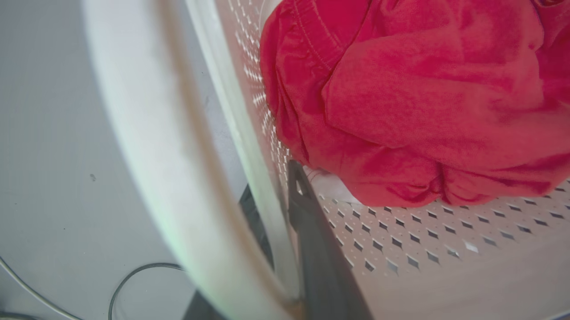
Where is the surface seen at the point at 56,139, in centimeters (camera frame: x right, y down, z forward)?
(-42.3, -2.3, 38.7)

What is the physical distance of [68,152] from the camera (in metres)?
0.390

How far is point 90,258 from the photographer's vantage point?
1.270 feet

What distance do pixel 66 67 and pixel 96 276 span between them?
0.386 m

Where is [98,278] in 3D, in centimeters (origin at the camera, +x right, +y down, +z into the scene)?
(-34.7, 23.9, 39.0)

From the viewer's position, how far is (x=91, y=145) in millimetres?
388

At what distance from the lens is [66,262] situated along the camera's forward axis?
39.8cm

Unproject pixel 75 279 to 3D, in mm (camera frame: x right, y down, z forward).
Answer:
(-404, 249, 399)

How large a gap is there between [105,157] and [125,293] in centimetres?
24.8

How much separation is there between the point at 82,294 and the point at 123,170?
0.868 feet

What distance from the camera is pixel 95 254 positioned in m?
0.385

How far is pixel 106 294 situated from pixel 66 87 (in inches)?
15.40

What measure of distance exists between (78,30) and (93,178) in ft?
0.862

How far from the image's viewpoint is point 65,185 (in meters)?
0.393

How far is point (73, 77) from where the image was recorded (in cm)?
37.0

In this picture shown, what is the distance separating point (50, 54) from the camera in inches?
14.37

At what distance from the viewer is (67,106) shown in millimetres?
378

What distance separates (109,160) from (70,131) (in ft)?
0.298
